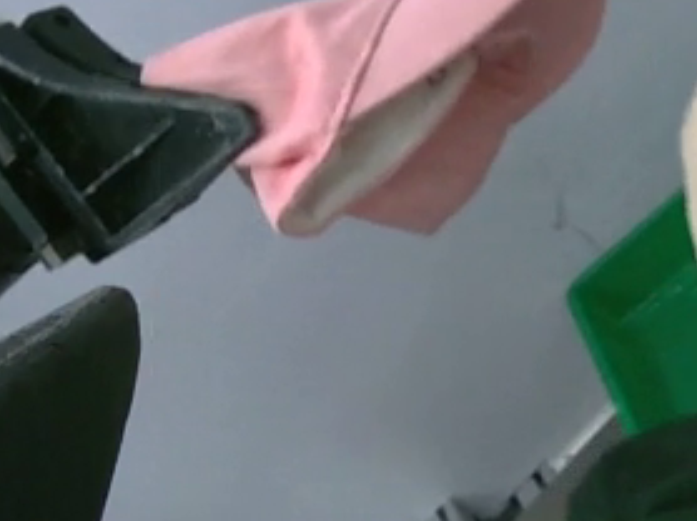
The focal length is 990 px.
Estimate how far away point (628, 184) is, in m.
0.877
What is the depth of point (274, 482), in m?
0.866
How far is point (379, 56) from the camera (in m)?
0.336
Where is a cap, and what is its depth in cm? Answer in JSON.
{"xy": [387, 88], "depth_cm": 33.2}
